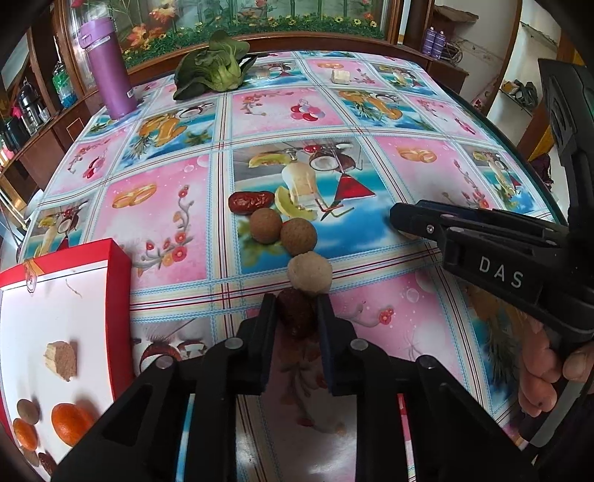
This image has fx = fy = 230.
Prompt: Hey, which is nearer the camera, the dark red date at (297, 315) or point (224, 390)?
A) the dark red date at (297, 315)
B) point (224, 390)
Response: B) point (224, 390)

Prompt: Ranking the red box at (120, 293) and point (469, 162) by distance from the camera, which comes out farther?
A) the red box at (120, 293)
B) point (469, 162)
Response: B) point (469, 162)

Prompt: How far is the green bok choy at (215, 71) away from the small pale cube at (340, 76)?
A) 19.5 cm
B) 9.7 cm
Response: A) 19.5 cm

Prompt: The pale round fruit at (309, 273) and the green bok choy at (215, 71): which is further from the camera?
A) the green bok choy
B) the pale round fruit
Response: A) the green bok choy

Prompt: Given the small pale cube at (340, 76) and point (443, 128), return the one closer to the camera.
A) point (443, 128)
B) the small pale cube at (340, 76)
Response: A) point (443, 128)

